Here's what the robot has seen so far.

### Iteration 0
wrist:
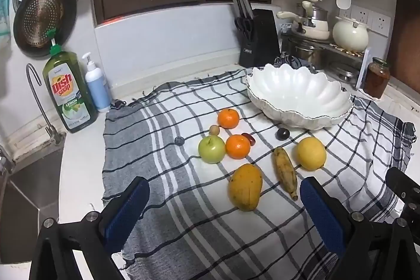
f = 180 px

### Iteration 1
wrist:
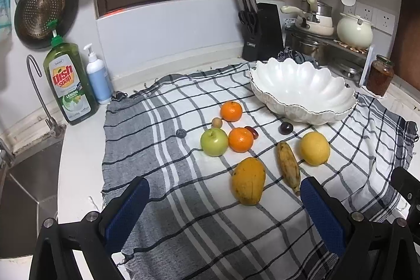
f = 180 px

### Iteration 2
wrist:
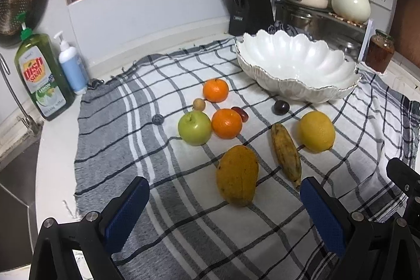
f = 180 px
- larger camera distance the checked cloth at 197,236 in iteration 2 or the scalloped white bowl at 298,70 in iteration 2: the scalloped white bowl
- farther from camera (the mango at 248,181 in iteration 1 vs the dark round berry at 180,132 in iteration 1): the dark round berry
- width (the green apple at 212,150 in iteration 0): 4.7 centimeters
